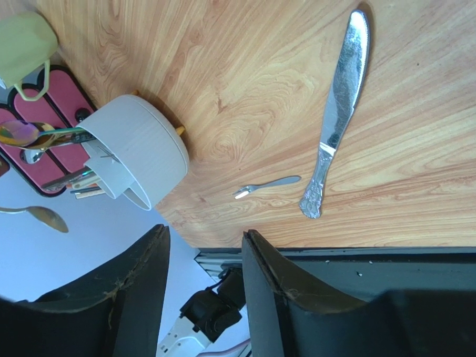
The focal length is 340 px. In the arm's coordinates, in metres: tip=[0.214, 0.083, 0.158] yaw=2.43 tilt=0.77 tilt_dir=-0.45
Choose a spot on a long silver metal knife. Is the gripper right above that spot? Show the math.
Long silver metal knife: pixel (351, 64)
Spot straight below the gripper: (371, 59)
Gap right in the picture ≈ -0.010 m
Gap up in the picture ≈ -0.008 m
Picture right, in the arm's axes = (cos(yaw), sin(yaw)) = (cos(2.43), sin(2.43)) = (-0.757, 0.653)
Picture up, in the arm's axes = (-sin(yaw), cos(yaw)) = (-0.653, -0.757)
Move = gap right * picture right + gap up * picture up = -0.010 * (-0.757, 0.653) + (-0.008) * (-0.653, -0.757) = (0.013, 0.000) m
Goal = tip + move = (0.214, 0.083) + (0.013, 0.000) = (0.227, 0.083) m
Length of the move = sqrt(0.013^2 + 0.000^2) = 0.013 m
Lined up (within 0.02 m)? 0.013 < 0.02, so yes
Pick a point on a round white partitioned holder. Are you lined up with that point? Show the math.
Round white partitioned holder: pixel (139, 156)
Spot straight below the gripper: (371, 59)
Gap right in the picture ≈ -0.178 m
Gap up in the picture ≈ -0.197 m
Picture right, in the arm's axes = (cos(yaw), sin(yaw)) = (cos(2.43), sin(2.43)) = (-0.757, 0.653)
Picture up, in the arm's axes = (-sin(yaw), cos(yaw)) = (-0.653, -0.757)
Move = gap right * picture right + gap up * picture up = -0.178 * (-0.757, 0.653) + (-0.197) * (-0.653, -0.757) = (0.263, 0.033) m
Goal = tip + move = (0.214, 0.083) + (0.263, 0.033) = (0.477, 0.116) m
Length of the move = sqrt(0.263^2 + 0.033^2) = 0.265 m
Lined up (within 0.02 m)? 0.265 >= 0.02, so no
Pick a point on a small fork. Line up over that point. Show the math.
Small fork: pixel (291, 179)
Spot straight below the gripper: (371, 59)
Gap right in the picture ≈ -0.020 m
Gap up in the picture ≈ -0.168 m
Picture right, in the arm's axes = (cos(yaw), sin(yaw)) = (cos(2.43), sin(2.43)) = (-0.757, 0.653)
Picture up, in the arm's axes = (-sin(yaw), cos(yaw)) = (-0.653, -0.757)
Move = gap right * picture right + gap up * picture up = -0.020 * (-0.757, 0.653) + (-0.168) * (-0.653, -0.757) = (0.125, 0.114) m
Goal = tip + move = (0.214, 0.083) + (0.125, 0.114) = (0.339, 0.197) m
Length of the move = sqrt(0.125^2 + 0.114^2) = 0.169 m
Lined up before the move (within 0.02 m)? 0.169 >= 0.02, so no
